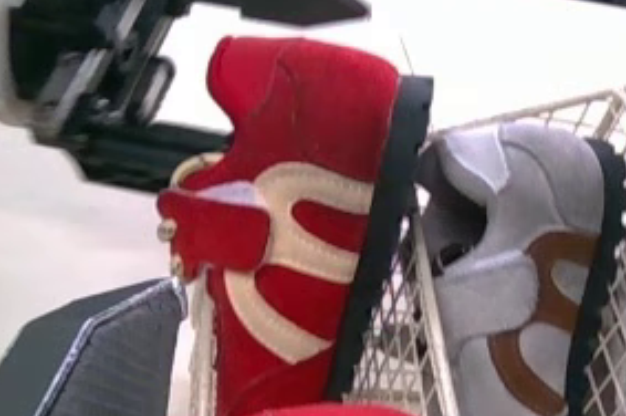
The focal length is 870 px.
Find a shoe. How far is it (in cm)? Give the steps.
Position in the image: (286, 220)
Edges: (160, 195), (390, 267)
Size in the image = sqrt((390 - 160)^2 + (267 - 195)^2) = 241 px
True size: about 7.4 cm
Distance from the camera = focal length * true size / size in the image = 870 * 7.4 / 241 = 26.7 cm
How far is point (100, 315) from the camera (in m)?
0.084
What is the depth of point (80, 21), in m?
0.288
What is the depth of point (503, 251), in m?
0.271
